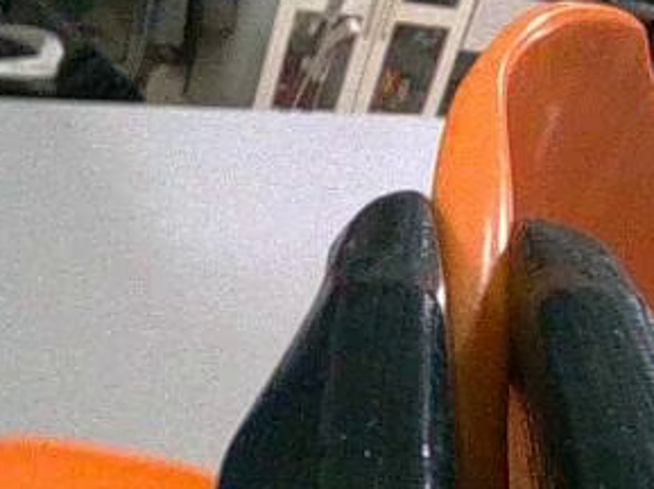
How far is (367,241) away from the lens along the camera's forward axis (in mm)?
83

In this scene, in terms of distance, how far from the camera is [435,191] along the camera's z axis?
95 mm

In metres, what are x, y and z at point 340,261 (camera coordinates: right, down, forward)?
(0.001, 0.001, 0.082)

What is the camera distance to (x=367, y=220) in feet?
0.28

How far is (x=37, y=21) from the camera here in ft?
2.87

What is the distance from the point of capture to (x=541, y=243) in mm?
80

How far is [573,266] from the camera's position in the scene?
7.6cm

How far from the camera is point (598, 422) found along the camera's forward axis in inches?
2.50

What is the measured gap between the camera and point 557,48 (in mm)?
135

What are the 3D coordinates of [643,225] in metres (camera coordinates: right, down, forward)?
(0.062, -0.004, 0.176)

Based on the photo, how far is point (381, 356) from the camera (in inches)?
2.76
